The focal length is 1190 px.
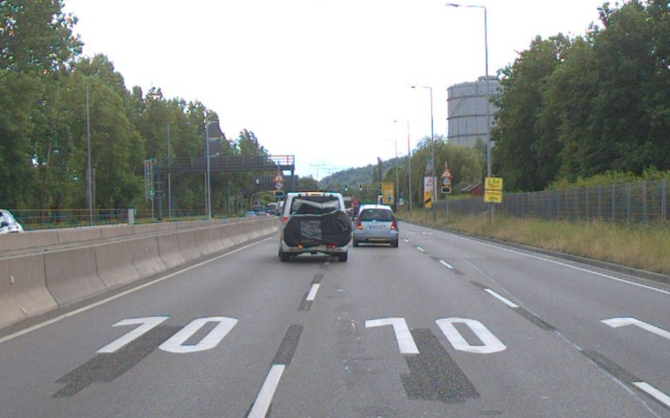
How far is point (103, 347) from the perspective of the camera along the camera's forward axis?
43.1 feet

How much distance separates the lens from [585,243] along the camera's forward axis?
3377cm

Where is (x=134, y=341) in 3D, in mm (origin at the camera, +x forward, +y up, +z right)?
(13696, -1434, -2264)

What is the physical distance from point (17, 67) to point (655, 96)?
40078 millimetres

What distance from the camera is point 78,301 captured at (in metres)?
18.9

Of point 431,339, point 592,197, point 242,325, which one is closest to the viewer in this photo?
point 431,339

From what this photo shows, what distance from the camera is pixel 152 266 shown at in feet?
86.6

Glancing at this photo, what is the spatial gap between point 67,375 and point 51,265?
7302 millimetres

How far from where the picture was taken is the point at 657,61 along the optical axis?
67376 millimetres

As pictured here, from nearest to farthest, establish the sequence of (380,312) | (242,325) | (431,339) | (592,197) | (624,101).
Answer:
(431,339)
(242,325)
(380,312)
(592,197)
(624,101)

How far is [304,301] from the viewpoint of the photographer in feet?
63.8

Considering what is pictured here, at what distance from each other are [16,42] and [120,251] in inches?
2421

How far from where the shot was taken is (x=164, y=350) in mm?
12717

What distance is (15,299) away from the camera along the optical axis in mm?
15938

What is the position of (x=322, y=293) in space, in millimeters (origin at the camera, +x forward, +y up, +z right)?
(21137, -1438, -222)

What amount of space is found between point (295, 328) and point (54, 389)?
16.9ft

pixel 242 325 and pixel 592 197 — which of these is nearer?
pixel 242 325

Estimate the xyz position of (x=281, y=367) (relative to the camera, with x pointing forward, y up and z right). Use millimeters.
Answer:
(11332, -1441, -506)

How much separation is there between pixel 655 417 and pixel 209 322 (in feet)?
27.4

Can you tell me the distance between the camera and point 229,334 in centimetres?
1456

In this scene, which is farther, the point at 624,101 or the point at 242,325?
the point at 624,101

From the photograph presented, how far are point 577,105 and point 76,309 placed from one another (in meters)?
57.2
